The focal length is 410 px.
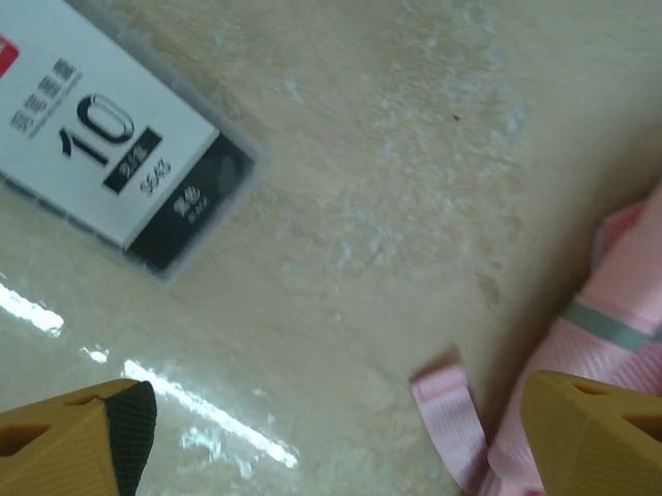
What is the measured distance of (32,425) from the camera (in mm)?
72

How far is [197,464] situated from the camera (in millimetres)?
163

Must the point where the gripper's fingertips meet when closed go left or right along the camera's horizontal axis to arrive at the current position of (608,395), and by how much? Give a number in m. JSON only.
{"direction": "right", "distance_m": 0.051}

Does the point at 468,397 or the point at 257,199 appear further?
the point at 468,397

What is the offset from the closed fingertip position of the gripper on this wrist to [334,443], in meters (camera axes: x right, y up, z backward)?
(0.001, -0.055, -0.091)

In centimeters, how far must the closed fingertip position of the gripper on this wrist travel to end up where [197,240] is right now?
7.1

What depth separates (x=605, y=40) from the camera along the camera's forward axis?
16.8 cm

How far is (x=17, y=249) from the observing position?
121 mm

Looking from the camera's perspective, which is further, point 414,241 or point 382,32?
point 414,241

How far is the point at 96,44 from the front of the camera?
105mm

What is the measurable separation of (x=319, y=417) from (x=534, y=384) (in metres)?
0.111

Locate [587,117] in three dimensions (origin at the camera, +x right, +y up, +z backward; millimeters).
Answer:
(115, 58, -178)

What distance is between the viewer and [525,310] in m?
0.201

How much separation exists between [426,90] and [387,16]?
2.9 centimetres

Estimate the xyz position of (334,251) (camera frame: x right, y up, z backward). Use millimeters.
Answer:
(3, -1, -157)

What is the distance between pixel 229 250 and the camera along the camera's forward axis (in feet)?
0.469

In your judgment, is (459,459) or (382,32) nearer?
(382,32)

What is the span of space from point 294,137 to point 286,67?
2.2cm

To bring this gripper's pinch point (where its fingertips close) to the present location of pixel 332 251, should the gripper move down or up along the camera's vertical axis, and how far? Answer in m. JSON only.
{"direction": "up", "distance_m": 0.033}

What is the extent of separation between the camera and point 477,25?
14.8 centimetres

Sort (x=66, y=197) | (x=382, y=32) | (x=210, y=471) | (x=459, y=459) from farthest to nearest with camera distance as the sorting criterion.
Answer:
1. (x=459, y=459)
2. (x=210, y=471)
3. (x=382, y=32)
4. (x=66, y=197)

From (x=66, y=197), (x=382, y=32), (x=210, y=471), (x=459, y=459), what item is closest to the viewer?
(x=66, y=197)

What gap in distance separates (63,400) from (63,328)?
61 mm

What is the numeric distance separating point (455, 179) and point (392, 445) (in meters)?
0.130

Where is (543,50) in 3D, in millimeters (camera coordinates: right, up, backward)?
(86, 79, -160)

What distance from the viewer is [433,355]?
0.189 meters

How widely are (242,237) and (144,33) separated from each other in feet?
0.224
